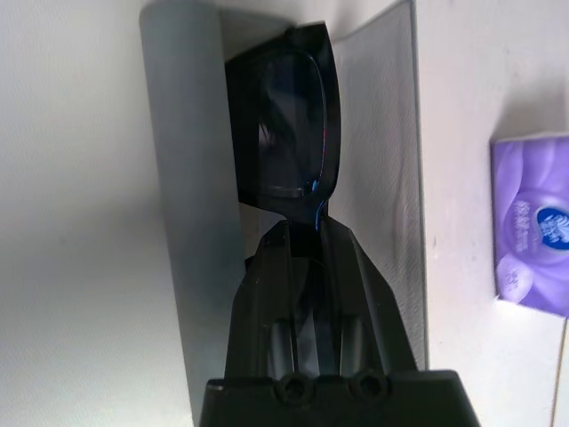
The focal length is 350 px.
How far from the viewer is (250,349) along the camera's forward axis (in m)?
0.077

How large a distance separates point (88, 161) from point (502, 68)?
28.0 cm

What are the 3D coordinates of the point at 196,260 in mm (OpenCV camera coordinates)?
(-31, 17, 128)

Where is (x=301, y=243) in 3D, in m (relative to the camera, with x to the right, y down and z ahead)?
(0.008, 0.010, 0.123)

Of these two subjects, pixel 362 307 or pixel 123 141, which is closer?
pixel 362 307

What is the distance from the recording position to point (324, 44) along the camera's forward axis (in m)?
0.120

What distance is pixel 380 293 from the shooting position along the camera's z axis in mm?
91

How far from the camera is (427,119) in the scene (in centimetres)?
21.2

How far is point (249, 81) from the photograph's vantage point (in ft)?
0.414

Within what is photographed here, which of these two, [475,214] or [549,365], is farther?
[549,365]

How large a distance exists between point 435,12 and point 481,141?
91 millimetres

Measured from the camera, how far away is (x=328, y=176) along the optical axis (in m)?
0.122

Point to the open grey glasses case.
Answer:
(183, 159)

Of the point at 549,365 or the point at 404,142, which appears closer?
the point at 404,142

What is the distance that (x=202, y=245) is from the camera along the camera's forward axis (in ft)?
0.418

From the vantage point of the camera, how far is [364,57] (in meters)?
0.149

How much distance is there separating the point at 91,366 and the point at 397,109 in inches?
5.85

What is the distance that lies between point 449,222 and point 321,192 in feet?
0.474

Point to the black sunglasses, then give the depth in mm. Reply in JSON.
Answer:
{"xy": [292, 124], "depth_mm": 123}
